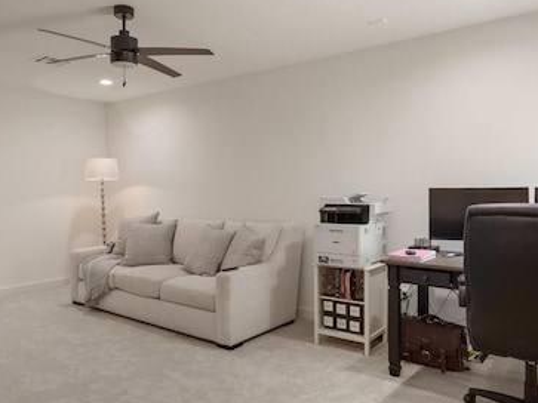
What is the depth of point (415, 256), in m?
3.061
